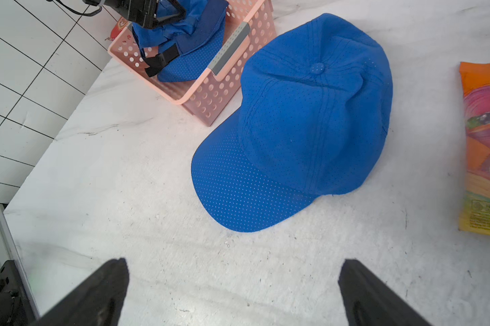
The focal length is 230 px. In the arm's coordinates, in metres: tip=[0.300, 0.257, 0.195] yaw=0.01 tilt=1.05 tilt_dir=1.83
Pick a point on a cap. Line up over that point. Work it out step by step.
Cap: at (302, 122)
Spot straight below the gripper: (301, 281)
Gap right in the image ≈ 0.032 m
Gap up in the image ≈ 0.123 m
Image right, in the arm's axes = (cos(yaw), sin(yaw)) = (cos(0.01), sin(0.01)) = (1.000, 0.010)
Image up, in the arm's axes = (-sin(yaw), cos(yaw)) = (-0.010, 1.000)
Move = gap right * image right + gap up * image up = 0.032 * (1.000, 0.010) + 0.123 * (-0.010, 1.000) = (0.031, 0.123) m
New position = tip + move = (0.300, 0.257) + (0.031, 0.123) = (0.331, 0.380) m
Distance to move = sqrt(0.031^2 + 0.123^2) = 0.127 m
Lined up before the move (within 0.02 m)? 0.127 >= 0.02, so no
